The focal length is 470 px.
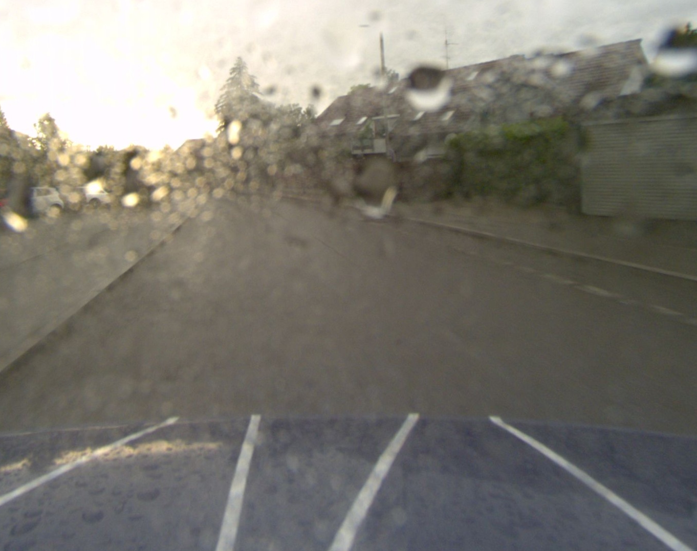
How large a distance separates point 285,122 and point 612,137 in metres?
69.7

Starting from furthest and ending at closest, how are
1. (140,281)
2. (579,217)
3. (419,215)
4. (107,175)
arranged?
(107,175), (419,215), (579,217), (140,281)

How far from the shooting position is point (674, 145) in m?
11.0

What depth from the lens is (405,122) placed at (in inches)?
1218

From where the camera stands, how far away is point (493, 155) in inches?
732

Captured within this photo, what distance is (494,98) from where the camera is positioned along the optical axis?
27.9 metres

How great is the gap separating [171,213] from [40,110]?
15.9 meters

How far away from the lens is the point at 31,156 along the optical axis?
92.5 feet

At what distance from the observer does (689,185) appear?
1115 centimetres

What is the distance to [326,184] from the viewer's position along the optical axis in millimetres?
32774

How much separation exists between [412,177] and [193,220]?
10.1 meters

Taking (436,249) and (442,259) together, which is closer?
(442,259)

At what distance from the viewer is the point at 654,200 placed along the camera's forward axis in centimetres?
1161

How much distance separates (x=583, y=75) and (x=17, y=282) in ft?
91.5

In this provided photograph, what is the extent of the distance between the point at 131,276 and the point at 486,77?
1132 inches

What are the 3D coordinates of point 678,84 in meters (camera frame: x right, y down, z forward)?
(10.12, -6.10, 16.02)

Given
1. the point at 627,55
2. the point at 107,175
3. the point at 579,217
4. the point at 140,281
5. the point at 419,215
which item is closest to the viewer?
the point at 140,281

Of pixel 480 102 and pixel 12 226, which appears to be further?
pixel 480 102

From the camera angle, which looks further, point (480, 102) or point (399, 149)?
point (399, 149)

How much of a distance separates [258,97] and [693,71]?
62470 millimetres

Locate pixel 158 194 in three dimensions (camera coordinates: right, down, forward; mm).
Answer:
(-14191, -5816, 32387)

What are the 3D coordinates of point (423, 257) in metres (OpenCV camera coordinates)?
(1.34, -0.39, 9.44)

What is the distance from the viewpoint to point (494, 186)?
19.1 m
